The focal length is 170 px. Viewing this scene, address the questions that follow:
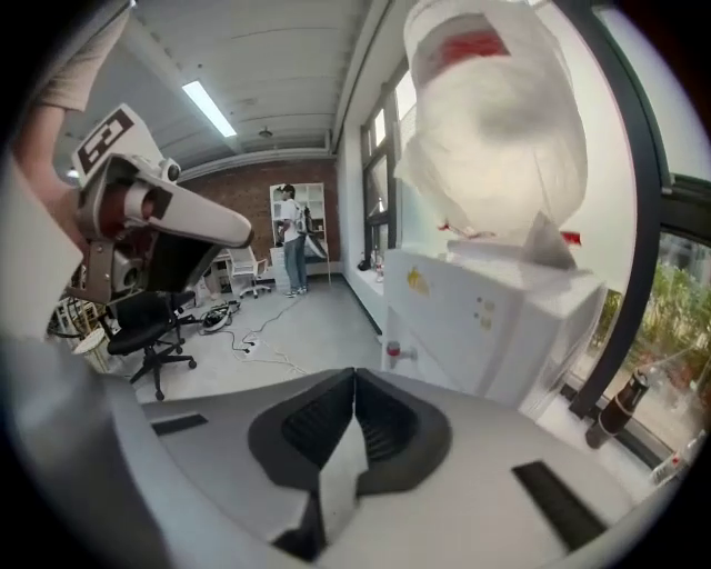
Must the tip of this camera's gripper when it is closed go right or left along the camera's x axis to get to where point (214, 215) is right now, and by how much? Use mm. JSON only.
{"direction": "left", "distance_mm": 86}

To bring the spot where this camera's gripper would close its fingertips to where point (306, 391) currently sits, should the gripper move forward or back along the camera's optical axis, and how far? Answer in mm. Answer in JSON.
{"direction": "back", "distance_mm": 36}

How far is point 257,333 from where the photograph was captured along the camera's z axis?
4.947 ft

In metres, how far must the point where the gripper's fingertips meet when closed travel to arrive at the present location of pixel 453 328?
0.10

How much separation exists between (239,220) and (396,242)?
5.334 ft

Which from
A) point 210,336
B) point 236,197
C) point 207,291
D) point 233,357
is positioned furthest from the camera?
point 236,197

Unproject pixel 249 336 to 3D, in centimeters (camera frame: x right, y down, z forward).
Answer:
(-109.6, 50.7, 146.2)

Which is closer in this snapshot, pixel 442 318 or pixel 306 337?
pixel 442 318

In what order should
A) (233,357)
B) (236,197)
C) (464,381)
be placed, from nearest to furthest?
(464,381) → (233,357) → (236,197)

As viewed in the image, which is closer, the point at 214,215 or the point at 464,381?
the point at 214,215

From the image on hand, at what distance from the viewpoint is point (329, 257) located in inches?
134.56

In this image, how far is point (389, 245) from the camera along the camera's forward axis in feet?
5.44

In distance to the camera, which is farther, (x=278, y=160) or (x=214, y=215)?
(x=278, y=160)

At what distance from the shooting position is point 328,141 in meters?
2.53

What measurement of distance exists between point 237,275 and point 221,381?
6.356ft

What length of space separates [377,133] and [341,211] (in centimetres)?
138.6

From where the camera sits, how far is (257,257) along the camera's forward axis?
122.89 inches

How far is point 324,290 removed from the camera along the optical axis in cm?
270.1

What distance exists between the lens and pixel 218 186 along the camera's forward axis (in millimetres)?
2501

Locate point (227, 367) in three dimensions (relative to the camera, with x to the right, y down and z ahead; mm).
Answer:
(-1039, 644, 1041)

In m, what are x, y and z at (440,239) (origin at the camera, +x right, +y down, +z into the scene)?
(0.560, -0.318, 1.077)

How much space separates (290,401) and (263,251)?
369.1 centimetres

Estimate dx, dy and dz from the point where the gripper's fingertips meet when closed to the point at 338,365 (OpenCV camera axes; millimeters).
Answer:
(-149, 533, 1054)

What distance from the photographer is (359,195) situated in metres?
2.32

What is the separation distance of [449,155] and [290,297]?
2607mm

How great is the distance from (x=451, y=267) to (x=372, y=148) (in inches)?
108.17

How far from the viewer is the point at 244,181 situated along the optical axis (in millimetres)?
2627
